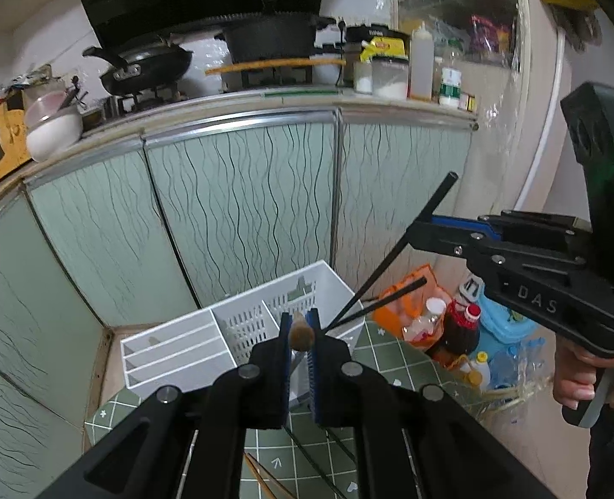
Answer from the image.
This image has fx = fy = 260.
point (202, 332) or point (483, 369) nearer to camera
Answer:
point (202, 332)
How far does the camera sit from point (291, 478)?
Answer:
approximately 242 mm
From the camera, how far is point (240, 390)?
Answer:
approximately 64 mm
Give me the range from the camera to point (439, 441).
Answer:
approximately 43 mm
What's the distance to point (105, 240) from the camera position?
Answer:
approximately 587 mm
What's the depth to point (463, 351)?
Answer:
approximately 621 mm
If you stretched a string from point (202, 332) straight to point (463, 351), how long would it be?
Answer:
approximately 718 mm
